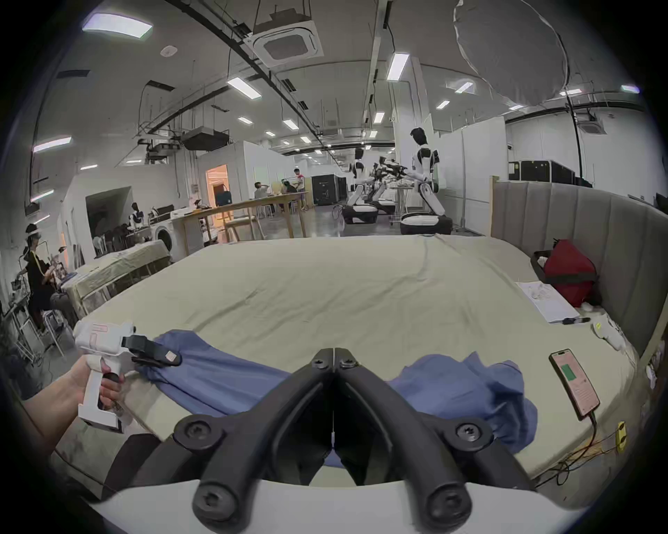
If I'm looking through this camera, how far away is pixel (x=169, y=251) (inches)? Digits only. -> 88.4
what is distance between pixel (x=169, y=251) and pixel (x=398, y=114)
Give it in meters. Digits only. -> 6.491
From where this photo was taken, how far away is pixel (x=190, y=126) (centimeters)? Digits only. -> 493.1
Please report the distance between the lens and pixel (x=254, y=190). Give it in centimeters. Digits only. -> 680.5
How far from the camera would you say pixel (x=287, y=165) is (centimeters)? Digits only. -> 760.5
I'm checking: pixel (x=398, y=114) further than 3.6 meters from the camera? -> yes
